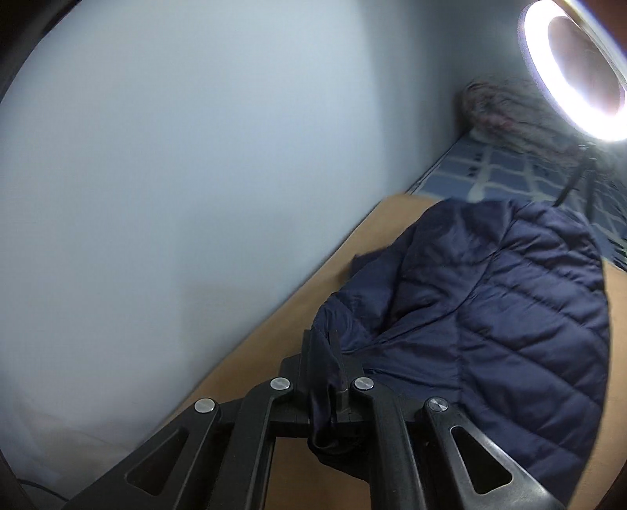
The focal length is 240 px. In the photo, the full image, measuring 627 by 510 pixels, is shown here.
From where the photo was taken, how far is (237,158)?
0.300 metres

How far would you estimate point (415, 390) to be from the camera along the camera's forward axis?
163 millimetres

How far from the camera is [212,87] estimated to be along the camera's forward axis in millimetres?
225

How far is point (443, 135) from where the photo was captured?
740 mm

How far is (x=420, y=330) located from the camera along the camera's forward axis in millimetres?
199

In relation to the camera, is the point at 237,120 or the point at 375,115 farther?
the point at 375,115

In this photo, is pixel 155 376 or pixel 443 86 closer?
pixel 155 376

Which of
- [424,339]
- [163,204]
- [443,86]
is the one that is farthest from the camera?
[443,86]

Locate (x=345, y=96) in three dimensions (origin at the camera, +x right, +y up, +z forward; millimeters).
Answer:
(69, 346, 392)

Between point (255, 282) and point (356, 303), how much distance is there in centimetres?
18.3

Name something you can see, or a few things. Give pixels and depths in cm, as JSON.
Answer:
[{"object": "jacket", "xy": [510, 314], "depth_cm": 18.1}]

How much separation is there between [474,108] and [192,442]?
3.442 ft

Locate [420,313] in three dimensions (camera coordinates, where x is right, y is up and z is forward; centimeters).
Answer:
(10.5, -4.4, 21.1)

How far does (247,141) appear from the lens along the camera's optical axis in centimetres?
30.0

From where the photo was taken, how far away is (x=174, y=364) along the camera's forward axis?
27.6cm

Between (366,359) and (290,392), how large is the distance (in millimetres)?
136

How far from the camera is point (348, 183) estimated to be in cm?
48.2

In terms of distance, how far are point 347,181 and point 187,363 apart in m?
0.446
